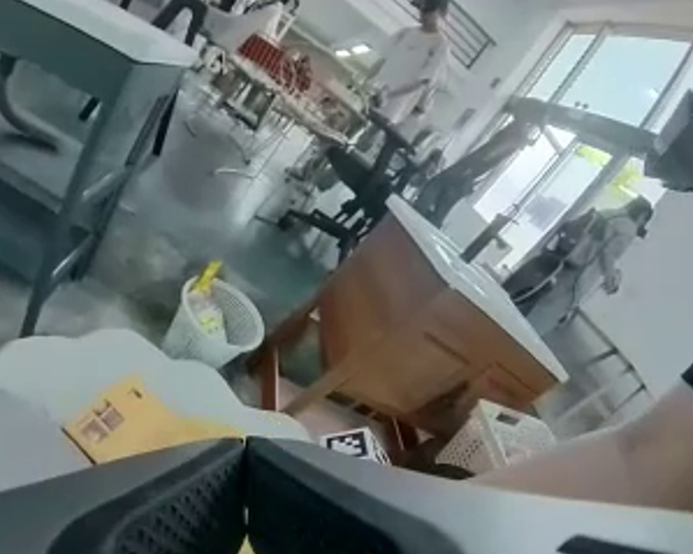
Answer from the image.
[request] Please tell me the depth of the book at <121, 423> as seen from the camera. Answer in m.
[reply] 0.46 meters
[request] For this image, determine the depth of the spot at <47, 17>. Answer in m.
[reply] 0.33 meters
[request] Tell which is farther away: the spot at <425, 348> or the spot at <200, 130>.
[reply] The spot at <200, 130>
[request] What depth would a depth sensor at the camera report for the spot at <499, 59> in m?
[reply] 5.76 meters
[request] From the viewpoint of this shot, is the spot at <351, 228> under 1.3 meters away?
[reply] No
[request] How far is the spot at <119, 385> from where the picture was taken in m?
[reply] 0.50 meters
